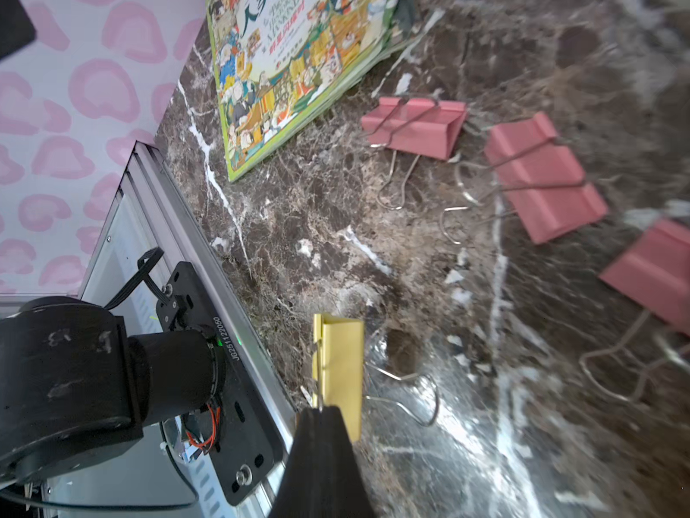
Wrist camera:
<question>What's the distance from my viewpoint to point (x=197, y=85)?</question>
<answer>About 314 mm.</answer>
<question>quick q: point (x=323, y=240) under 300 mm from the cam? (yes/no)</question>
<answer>Yes.</answer>
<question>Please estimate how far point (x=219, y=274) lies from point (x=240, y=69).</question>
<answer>About 183 mm.</answer>
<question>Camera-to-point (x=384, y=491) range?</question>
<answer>About 170 mm.</answer>
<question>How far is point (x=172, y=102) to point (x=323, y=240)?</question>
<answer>About 295 mm.</answer>
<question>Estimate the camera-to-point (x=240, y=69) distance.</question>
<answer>About 267 mm.</answer>
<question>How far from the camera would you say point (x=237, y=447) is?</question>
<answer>About 214 mm.</answer>
